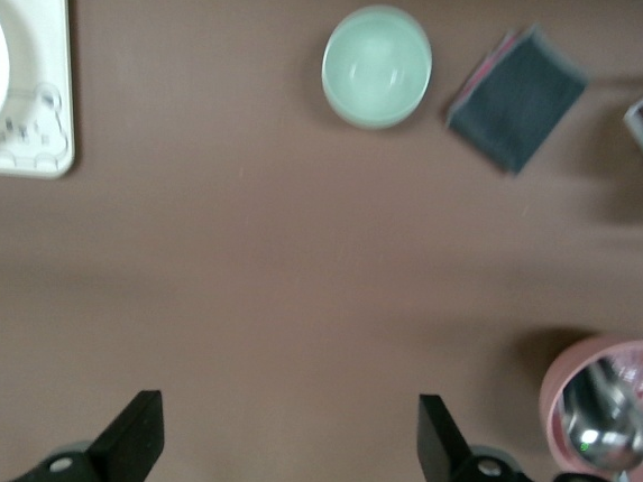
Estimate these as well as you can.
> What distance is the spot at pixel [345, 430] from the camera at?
Depth: 62.6 cm.
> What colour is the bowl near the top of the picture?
Pale mint green
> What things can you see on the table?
Bowl, folded cloth, white tray, pink container, metal ladle
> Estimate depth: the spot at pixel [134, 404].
About 13.7 cm.
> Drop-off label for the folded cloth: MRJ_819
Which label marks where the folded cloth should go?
The folded cloth should go to MRJ_819.
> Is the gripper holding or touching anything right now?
No, nothing
